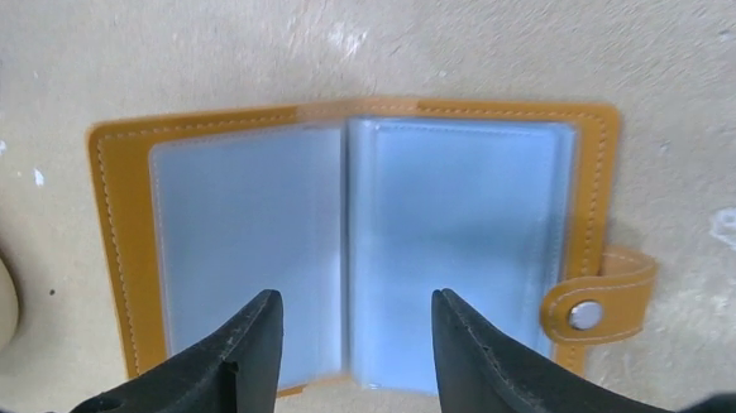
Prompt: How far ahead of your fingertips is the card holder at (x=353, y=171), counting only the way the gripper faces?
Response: 47 mm

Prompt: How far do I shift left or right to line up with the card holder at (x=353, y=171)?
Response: 1 mm left

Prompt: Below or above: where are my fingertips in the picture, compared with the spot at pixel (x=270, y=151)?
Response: below

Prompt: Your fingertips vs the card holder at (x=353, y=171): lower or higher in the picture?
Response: lower

